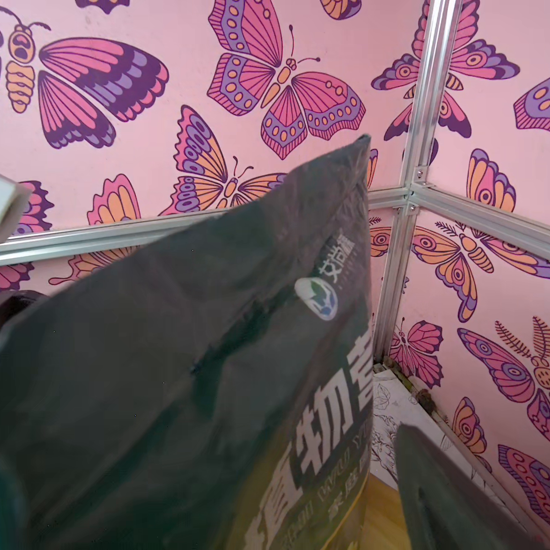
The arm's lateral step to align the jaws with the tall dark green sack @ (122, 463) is 2.9 cm left.
